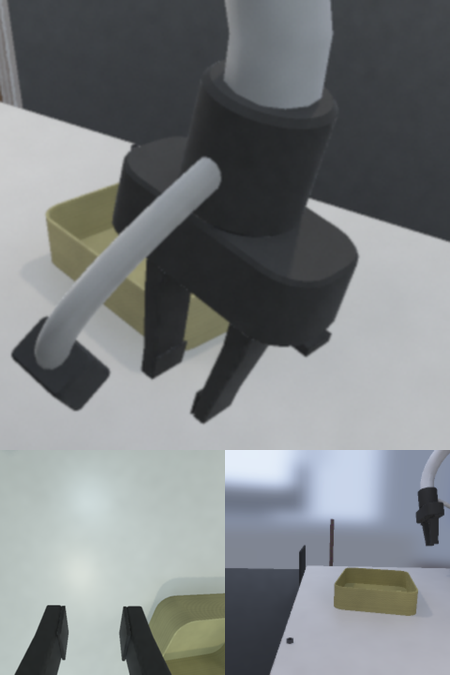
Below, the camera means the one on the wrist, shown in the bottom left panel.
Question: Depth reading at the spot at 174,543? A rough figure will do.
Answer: 24 cm

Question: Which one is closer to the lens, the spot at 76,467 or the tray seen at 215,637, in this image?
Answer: The spot at 76,467

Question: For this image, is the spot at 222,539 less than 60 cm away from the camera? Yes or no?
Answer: Yes

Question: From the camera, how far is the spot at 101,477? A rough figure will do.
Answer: 17 cm

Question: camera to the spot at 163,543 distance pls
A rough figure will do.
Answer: 23 cm

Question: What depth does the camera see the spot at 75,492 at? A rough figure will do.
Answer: 17 cm

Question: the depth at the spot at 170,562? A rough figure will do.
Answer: 25 cm

